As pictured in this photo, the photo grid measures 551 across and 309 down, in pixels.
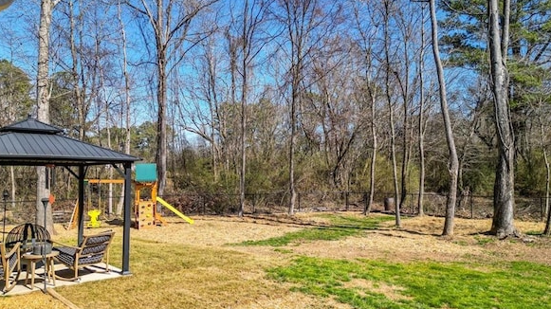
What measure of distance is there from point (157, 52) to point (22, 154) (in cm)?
1233

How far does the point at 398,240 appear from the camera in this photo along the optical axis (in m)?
11.1

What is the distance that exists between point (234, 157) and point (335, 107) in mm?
6734

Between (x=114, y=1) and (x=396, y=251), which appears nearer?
(x=396, y=251)

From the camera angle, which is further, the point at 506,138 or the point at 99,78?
the point at 99,78

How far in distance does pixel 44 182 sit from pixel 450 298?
1040 centimetres

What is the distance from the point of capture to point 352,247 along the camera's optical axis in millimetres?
9926

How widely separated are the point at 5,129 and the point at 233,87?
17815 mm

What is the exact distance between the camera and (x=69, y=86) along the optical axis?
20.4 metres

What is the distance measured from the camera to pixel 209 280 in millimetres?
6466

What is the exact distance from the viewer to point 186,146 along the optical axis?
1062 inches

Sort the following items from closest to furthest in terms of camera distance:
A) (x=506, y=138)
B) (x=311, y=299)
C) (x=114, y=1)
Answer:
1. (x=311, y=299)
2. (x=506, y=138)
3. (x=114, y=1)

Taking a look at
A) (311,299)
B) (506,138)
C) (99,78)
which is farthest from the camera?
(99,78)

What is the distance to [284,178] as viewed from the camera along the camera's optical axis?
20.6 m

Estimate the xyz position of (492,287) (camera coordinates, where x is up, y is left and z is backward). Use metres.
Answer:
(-2.18, -3.56, -6.32)

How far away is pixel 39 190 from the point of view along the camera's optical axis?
10623 mm

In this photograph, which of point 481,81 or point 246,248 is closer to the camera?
point 246,248

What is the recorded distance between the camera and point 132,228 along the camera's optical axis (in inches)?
509

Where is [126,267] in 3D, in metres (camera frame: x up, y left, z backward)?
(-1.94, 2.55, -6.59)

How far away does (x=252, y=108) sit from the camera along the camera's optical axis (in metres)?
26.0

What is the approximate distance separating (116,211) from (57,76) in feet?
23.8

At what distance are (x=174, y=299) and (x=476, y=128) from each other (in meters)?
22.4

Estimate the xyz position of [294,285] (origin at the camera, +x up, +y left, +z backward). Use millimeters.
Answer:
(-2114, -305, -6206)
